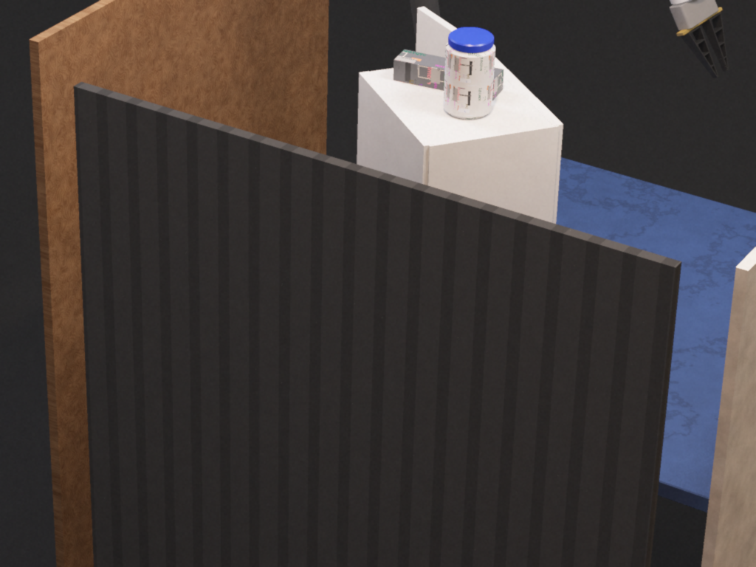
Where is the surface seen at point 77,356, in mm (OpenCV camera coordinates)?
(-570, 139, 4526)

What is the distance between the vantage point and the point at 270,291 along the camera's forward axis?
3703mm

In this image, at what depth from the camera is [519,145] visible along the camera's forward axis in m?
3.907

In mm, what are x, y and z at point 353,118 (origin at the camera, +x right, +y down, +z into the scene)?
(-71, -473, 6845)

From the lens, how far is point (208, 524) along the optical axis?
13.129 feet

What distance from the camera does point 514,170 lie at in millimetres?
3929

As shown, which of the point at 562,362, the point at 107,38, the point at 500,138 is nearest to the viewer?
the point at 562,362

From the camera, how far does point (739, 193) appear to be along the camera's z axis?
6.505 metres

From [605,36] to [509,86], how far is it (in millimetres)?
3404

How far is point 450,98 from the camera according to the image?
3921 mm

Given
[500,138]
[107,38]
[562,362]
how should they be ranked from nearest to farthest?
[562,362] < [500,138] < [107,38]

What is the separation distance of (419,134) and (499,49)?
11.318ft

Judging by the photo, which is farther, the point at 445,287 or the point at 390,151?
the point at 390,151

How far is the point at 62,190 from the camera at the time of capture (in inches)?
170.34

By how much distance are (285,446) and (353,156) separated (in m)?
2.879

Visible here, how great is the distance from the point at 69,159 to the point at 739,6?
3.772m

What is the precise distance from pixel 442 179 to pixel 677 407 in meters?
0.571

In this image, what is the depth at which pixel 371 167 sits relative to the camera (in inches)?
161.17

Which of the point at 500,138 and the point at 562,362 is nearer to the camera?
the point at 562,362

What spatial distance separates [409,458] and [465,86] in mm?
631

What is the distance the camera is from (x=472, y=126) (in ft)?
12.823

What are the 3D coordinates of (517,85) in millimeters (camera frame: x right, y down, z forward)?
(237, -336, 4048)
